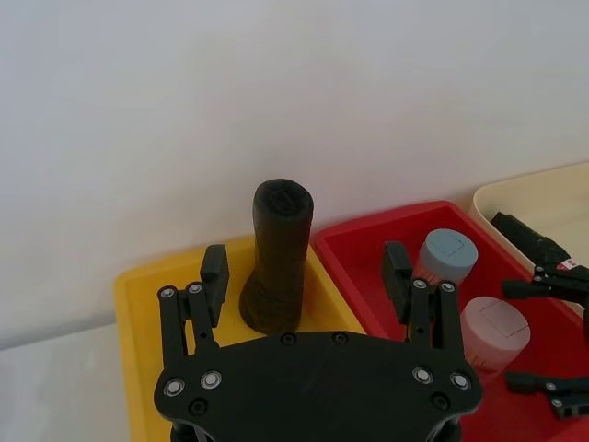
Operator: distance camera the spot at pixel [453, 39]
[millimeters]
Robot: About 303 mm
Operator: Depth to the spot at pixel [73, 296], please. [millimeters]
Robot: About 351 mm
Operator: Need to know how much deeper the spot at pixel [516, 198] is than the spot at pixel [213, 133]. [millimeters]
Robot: About 200 mm
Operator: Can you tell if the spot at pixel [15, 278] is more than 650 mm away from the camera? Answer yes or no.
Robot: No
